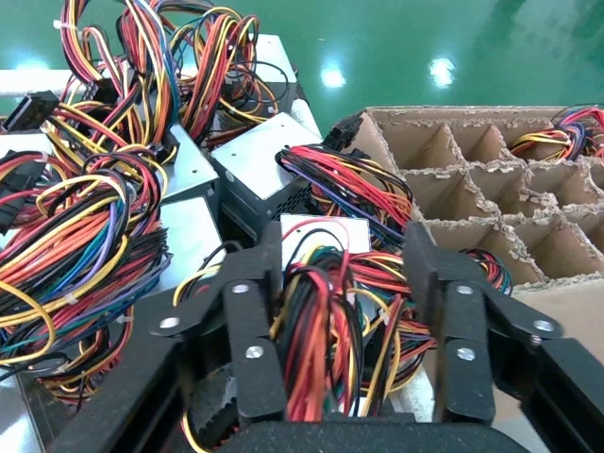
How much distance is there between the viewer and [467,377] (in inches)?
3.21

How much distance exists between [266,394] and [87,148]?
25.4cm

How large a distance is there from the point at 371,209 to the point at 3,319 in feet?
0.923

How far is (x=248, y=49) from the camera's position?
17.12 inches

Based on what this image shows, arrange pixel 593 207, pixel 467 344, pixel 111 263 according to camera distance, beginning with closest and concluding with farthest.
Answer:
pixel 467 344, pixel 111 263, pixel 593 207

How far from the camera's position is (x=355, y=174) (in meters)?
0.386

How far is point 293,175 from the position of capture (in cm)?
40.5

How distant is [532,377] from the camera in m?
0.095

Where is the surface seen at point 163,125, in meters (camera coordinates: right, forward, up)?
(-0.117, 0.356, 0.086)

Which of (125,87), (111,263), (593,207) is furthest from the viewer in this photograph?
(593,207)

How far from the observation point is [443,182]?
45.9 centimetres

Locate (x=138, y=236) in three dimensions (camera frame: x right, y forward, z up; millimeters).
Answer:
(-102, 263, -6)

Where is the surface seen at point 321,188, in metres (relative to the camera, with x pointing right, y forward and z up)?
(0.020, 0.401, 0.037)

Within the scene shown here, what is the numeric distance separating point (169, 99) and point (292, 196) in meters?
0.142

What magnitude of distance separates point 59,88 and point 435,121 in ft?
1.431

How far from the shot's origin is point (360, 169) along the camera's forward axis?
387 mm

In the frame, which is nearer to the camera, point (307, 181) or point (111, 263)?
point (111, 263)

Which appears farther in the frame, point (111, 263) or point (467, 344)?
point (111, 263)

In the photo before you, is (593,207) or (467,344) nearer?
(467,344)

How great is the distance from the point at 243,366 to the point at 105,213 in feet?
0.538

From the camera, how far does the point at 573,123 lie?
1.762 feet

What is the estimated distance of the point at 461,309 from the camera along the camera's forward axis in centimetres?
10.3

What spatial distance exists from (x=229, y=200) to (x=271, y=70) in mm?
208
